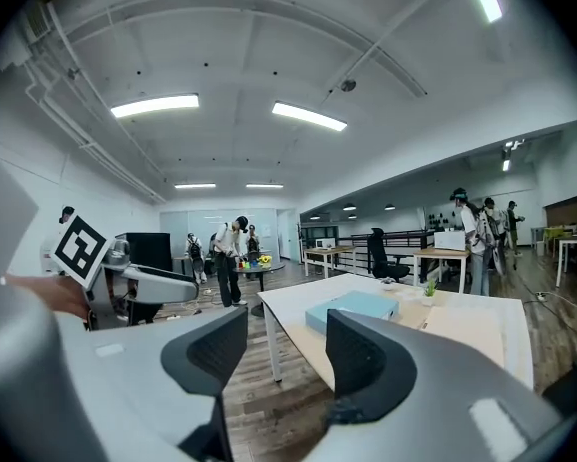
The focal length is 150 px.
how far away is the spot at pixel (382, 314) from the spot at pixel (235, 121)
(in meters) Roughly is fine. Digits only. 3.9
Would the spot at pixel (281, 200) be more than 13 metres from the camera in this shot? No
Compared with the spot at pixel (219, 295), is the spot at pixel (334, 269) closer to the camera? No
